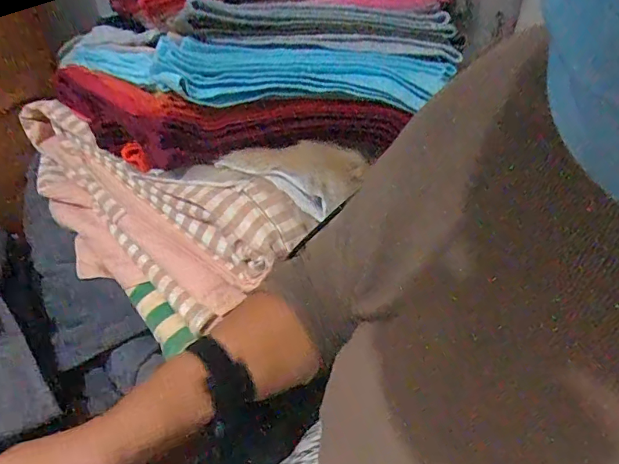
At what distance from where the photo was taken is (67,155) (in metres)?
0.548

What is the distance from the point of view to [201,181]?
18.28 inches

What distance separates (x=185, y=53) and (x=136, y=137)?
9.5 cm

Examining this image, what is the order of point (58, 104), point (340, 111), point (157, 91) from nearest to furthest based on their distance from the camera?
point (157, 91)
point (340, 111)
point (58, 104)

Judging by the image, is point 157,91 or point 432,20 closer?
point 157,91

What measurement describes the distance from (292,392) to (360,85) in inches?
12.47

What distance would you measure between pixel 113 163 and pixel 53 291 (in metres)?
0.157

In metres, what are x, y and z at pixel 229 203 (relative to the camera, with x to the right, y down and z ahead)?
(-0.079, -0.028, 0.455)

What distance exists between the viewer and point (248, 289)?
472 mm

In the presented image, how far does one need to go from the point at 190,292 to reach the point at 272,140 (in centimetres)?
17.8

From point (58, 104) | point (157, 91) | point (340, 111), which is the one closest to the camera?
point (157, 91)

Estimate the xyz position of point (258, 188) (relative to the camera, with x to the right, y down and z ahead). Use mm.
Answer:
(-50, -43, 458)

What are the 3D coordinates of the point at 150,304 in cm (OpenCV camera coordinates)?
(-17.2, 7.8, 50.4)

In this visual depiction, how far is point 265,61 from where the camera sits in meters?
0.466

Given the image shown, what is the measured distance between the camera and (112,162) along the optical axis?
1.676ft

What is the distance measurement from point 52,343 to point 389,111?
430 mm

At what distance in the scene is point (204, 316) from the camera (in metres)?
0.477

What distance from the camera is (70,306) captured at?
50.6 cm

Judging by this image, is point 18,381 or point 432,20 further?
point 432,20

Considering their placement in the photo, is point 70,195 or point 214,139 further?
point 70,195

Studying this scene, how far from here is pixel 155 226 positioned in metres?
0.502

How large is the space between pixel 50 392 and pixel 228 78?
1.144ft

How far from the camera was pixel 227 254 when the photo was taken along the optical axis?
1.557ft
